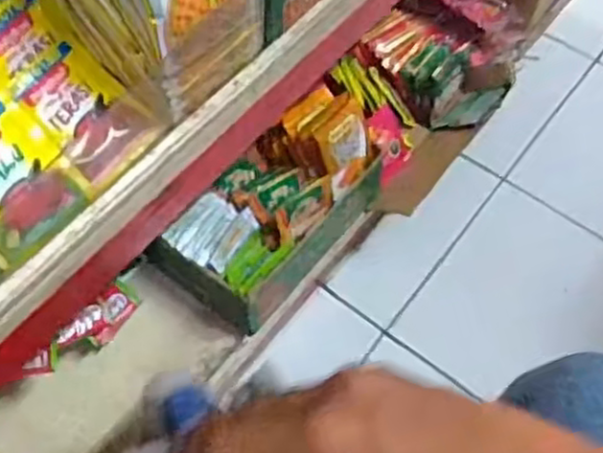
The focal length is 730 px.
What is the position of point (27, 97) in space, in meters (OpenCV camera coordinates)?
(-0.157, -0.074, 0.414)

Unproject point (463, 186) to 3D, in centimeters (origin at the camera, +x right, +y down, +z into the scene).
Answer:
(25.2, -6.4, 115.2)

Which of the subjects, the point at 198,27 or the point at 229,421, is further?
the point at 198,27

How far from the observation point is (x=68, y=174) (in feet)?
1.312

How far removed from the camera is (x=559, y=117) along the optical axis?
1208mm

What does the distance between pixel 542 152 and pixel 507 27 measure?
0.266 m

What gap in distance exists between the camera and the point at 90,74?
17.05 inches

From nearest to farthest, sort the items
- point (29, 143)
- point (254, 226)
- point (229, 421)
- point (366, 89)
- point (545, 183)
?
1. point (229, 421)
2. point (29, 143)
3. point (254, 226)
4. point (366, 89)
5. point (545, 183)

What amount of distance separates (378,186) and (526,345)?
0.403 meters

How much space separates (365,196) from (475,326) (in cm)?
39.5

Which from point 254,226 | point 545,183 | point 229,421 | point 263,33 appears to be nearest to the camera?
point 229,421

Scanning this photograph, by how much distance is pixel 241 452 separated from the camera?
0.294m

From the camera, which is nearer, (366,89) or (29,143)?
(29,143)

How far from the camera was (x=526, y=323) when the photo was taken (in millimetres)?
1114

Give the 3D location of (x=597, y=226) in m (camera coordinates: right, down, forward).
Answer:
(0.468, -0.001, 1.181)

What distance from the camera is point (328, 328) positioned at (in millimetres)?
931

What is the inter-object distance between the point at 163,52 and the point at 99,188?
3.36 inches

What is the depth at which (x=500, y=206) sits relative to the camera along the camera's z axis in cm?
109.2

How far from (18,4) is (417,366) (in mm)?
641

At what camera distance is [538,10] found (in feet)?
3.374

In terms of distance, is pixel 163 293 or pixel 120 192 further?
pixel 163 293

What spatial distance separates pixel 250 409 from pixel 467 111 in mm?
717

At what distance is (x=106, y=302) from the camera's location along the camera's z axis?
0.784 m
